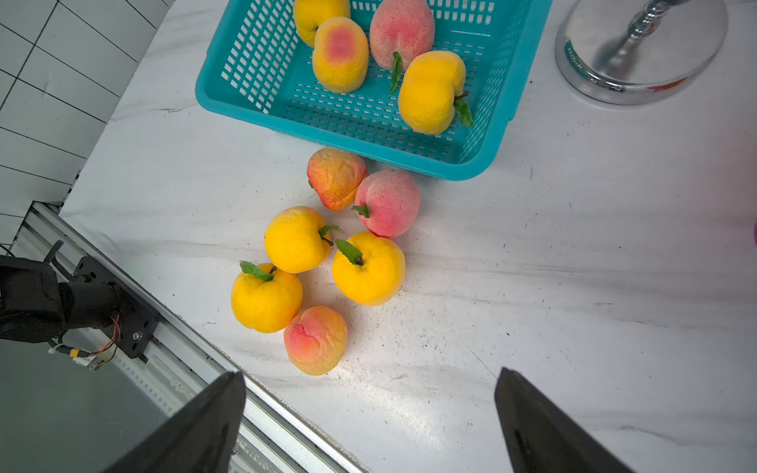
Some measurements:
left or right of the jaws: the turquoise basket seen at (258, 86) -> Left
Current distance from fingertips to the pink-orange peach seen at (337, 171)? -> ~244 millimetres
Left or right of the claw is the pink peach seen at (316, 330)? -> Left
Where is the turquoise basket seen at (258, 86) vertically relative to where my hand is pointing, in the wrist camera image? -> Up by 98 millimetres
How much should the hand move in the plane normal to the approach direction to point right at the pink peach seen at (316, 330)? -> Left by 56 millimetres, down by 115 millimetres
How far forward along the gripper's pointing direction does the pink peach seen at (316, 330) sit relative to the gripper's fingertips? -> ~141 millimetres
